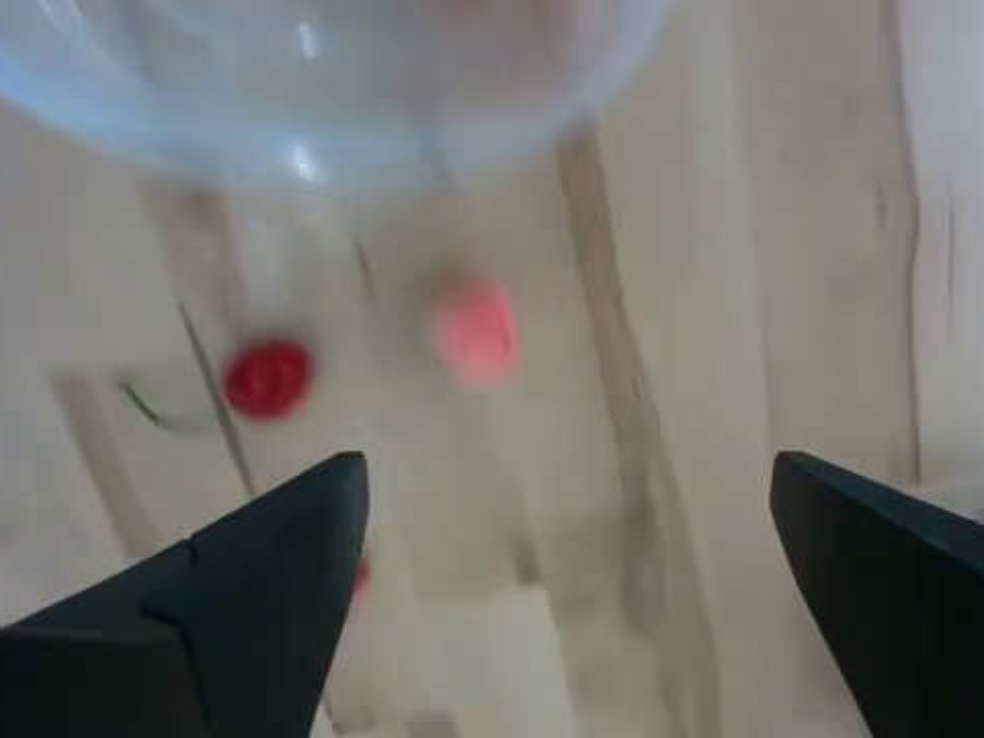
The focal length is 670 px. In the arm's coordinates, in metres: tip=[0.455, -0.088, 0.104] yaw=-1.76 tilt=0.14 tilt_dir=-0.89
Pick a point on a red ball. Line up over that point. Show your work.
Red ball: pixel (271, 370)
Where the gripper would land: (529, 344)
Error right in the picture ~ -0.075 m
Error up in the picture ~ -0.002 m
Picture right, in the arm's axes = (cos(yaw), sin(yaw)) = (cos(-1.76), sin(-1.76)) = (-0.188, -0.982)
Picture up, in the arm's axes = (-sin(yaw), cos(yaw)) = (0.982, -0.188)
Move = error right * picture right + error up * picture up = -0.075 * (-0.188, -0.982) + (-0.002) * (0.982, -0.188) = (0.012, 0.074) m
Goal = tip + move = (0.455, -0.088) + (0.012, 0.074) = (0.467, -0.014) m
Length of the move = sqrt(0.012**2 + 0.074**2) = 0.075 m
Already lined up (within 0.02 m)? 0.075 >= 0.02, so no
